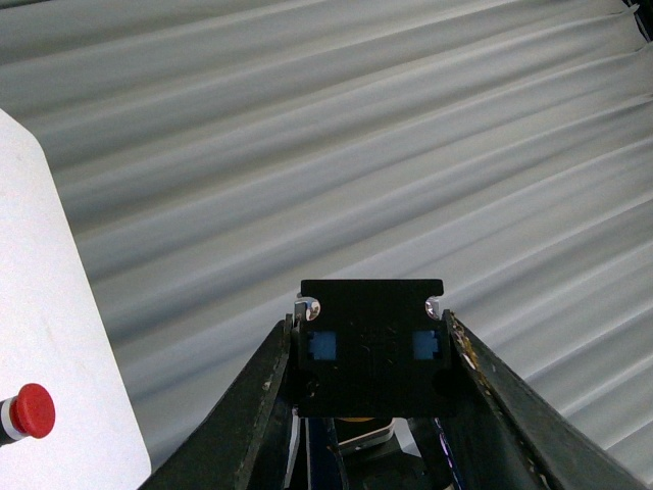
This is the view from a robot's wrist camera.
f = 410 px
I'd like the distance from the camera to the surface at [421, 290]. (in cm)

8.7 centimeters

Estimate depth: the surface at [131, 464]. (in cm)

59.1 centimeters

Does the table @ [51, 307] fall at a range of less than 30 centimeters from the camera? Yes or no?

no

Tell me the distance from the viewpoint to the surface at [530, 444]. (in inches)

2.4 inches

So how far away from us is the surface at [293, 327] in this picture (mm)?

92 millimeters

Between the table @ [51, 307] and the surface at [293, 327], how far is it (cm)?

53.2 centimeters

